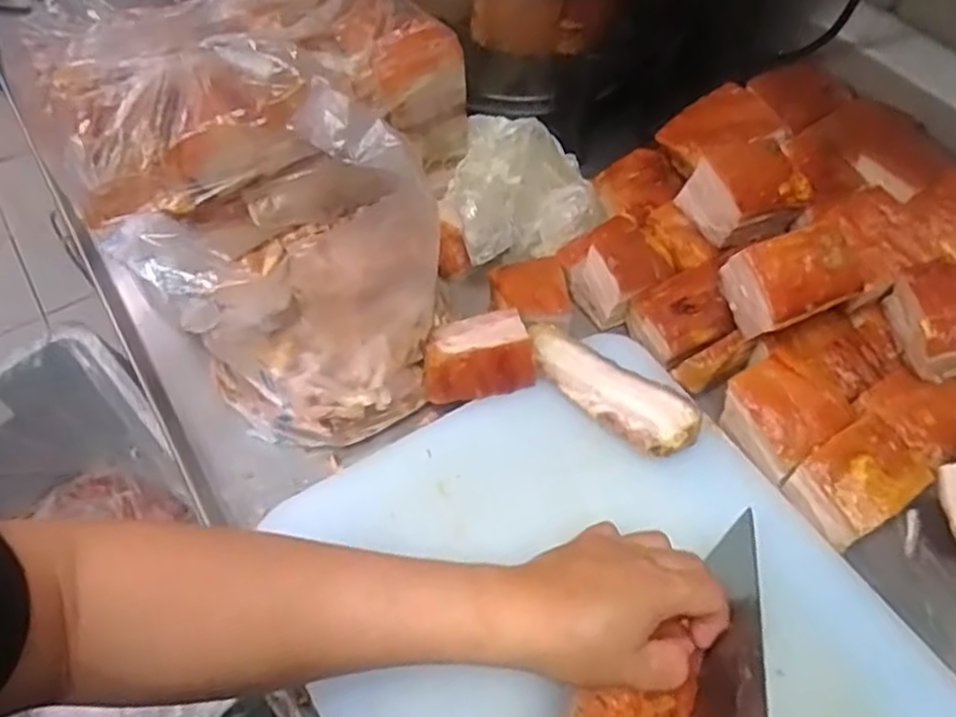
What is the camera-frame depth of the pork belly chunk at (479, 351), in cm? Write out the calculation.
Opposite edges: (423, 368), (533, 346)
Physical size across the view ~ 8.7 cm
Size in the image = sqrt((533 - 423)**2 + (368 - 346)**2) = 112 px
Focal length ~ 740 px
Distance from the camera = focal length * physical size / size in the image = 740 * 8.7 / 112 = 57.5 cm
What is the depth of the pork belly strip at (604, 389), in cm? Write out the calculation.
Opposite edges: (529, 333), (701, 424)
Physical size across the view ~ 14.9 cm
Size in the image = sqrt((701 - 529)**2 + (424 - 333)**2) = 195 px
Distance from the camera = focal length * physical size / size in the image = 740 * 14.9 / 195 = 56.5 cm
